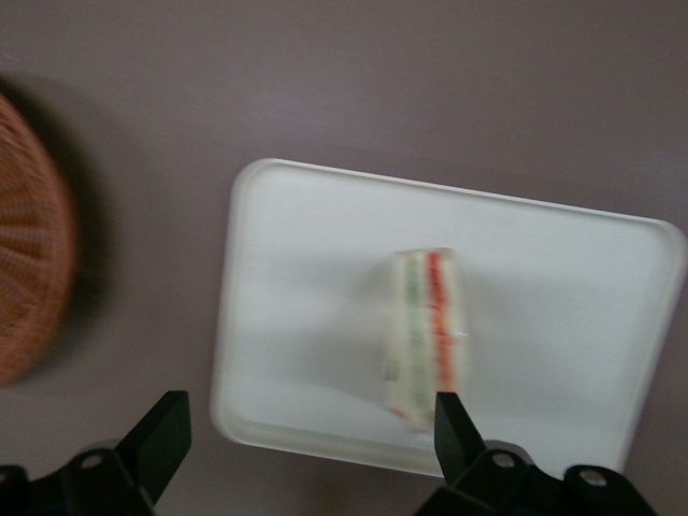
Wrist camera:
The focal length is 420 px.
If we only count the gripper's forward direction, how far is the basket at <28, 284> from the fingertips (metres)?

0.214

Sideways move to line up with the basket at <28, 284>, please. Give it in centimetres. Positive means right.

-27.4

